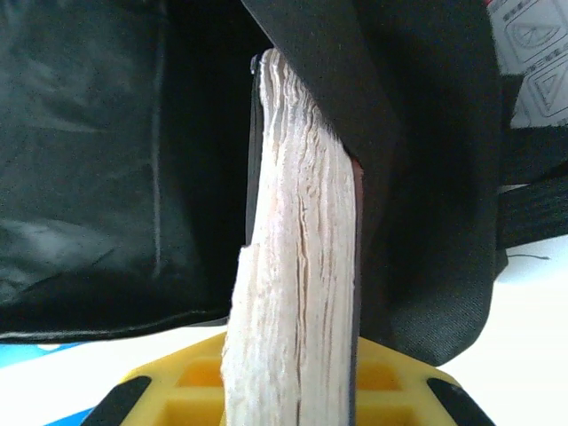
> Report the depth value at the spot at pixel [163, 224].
Approx. 24.8 centimetres.
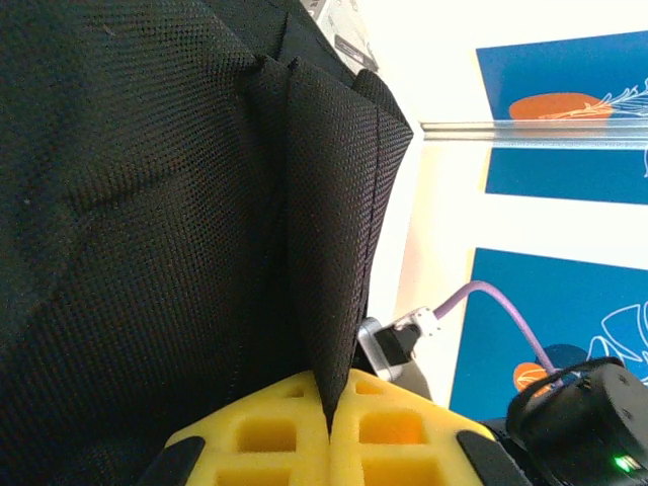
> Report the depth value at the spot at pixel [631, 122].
Approx. 68.0 centimetres.
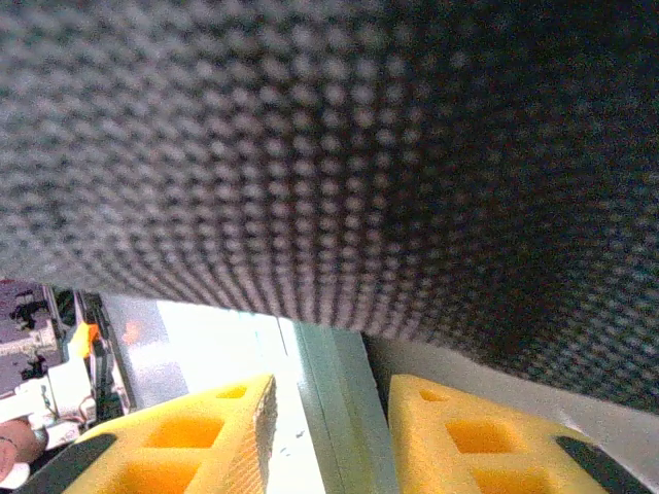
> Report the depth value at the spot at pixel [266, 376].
Approx. 8.7 centimetres.
